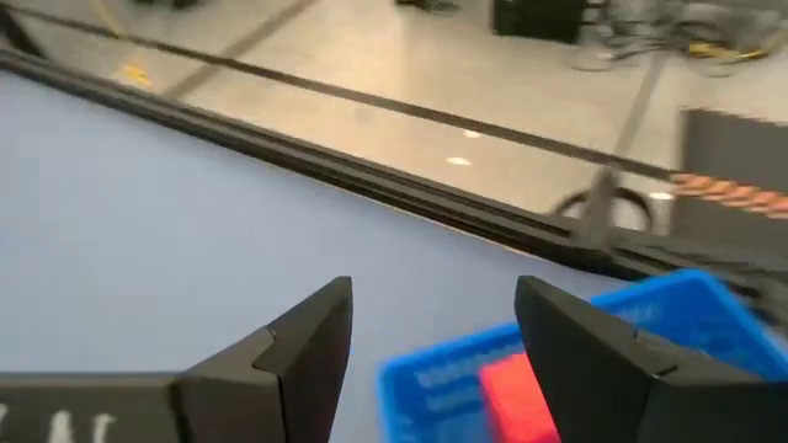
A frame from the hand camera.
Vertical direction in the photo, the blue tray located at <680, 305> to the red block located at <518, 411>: down.
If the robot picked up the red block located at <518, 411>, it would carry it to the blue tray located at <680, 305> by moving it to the right in the frame.
